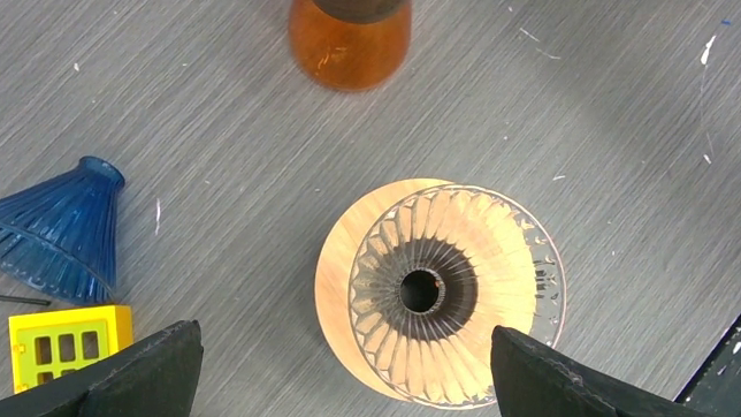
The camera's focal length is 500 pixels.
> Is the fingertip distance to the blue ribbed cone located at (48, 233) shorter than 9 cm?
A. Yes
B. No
B
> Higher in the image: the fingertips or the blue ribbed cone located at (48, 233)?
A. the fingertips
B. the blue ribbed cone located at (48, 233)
B
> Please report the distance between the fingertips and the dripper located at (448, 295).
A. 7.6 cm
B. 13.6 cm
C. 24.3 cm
B
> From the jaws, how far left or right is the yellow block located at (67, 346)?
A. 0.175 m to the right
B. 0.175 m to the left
B
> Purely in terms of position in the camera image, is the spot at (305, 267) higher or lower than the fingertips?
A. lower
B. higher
B
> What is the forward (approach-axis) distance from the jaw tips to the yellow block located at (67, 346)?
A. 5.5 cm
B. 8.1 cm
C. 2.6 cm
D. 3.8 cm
B
